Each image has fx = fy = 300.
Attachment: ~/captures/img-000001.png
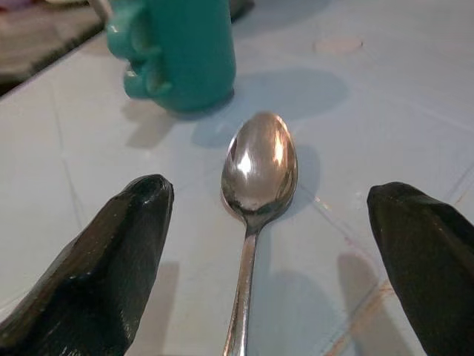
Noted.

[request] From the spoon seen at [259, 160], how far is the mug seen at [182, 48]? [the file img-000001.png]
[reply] 8.5 centimetres.
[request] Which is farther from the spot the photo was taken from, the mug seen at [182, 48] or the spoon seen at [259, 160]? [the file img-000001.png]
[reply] The mug.
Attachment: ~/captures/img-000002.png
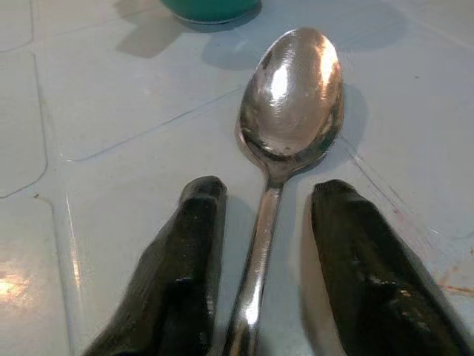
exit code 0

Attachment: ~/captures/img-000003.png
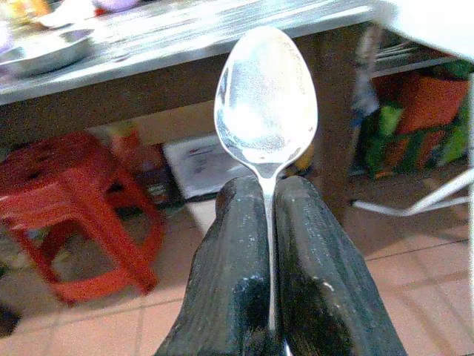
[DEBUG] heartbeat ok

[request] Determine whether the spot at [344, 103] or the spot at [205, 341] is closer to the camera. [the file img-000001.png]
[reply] The spot at [205, 341].
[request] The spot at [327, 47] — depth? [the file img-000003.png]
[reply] 44.4 centimetres.
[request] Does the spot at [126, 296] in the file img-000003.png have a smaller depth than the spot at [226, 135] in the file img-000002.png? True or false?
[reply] False.
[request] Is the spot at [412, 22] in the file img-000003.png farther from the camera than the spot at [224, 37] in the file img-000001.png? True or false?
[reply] True.
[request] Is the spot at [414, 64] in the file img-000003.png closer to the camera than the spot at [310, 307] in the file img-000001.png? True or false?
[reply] False.
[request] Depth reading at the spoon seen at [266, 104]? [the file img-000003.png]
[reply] 11.7 centimetres.
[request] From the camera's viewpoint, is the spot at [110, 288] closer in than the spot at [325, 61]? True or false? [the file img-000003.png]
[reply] False.
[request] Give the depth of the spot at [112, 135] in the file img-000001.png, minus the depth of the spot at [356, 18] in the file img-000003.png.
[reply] -18.9 centimetres.
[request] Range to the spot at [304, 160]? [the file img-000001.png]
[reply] 16.9 centimetres.
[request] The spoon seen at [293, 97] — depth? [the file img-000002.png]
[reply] 12.2 centimetres.
